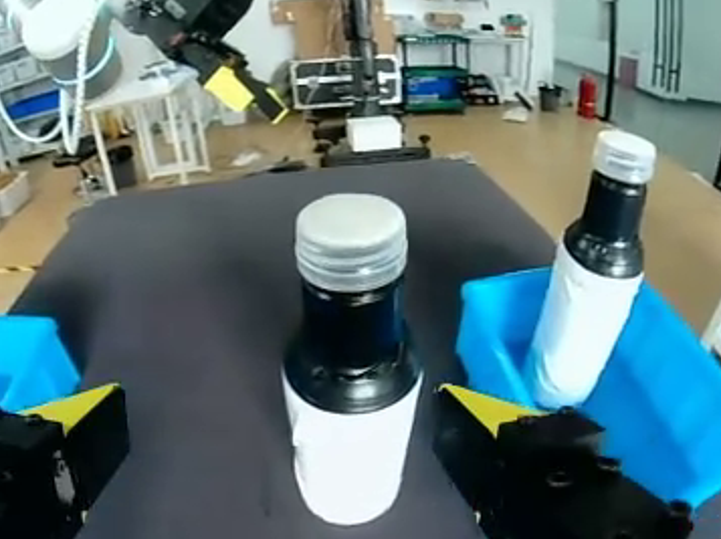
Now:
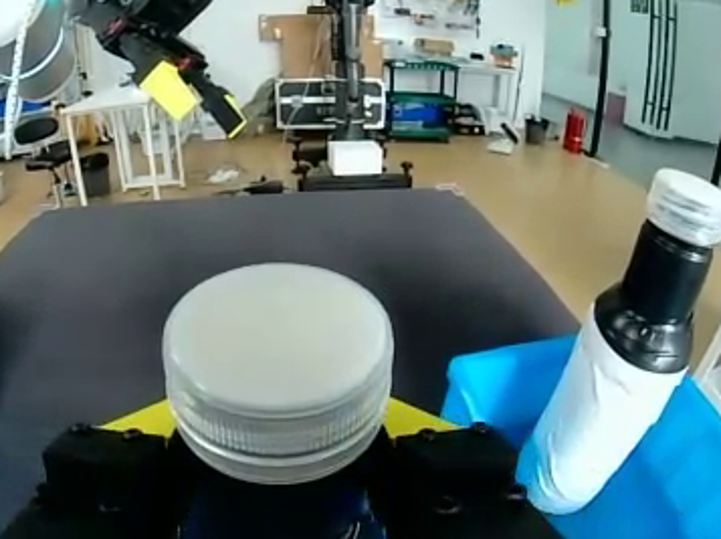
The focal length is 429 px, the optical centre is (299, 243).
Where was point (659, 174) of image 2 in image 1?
[600, 136]
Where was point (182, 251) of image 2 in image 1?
[233, 224]
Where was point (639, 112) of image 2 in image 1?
[649, 75]
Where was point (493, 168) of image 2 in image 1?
[509, 137]
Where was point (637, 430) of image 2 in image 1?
[611, 333]
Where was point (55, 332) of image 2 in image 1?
[130, 298]
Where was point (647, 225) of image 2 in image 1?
[594, 172]
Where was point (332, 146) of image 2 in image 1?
[350, 123]
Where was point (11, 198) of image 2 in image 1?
[36, 197]
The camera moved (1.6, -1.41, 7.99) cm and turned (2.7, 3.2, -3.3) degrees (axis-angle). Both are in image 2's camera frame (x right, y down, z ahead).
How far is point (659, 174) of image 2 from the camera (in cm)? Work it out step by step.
Same point in image 1: (600, 136)
Lens distortion: too large to triangulate
Estimated depth ~ 12.9 cm
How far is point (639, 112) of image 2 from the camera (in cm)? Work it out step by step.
Same point in image 1: (649, 75)
Lens distortion: too large to triangulate
Estimated depth ~ 274.8 cm
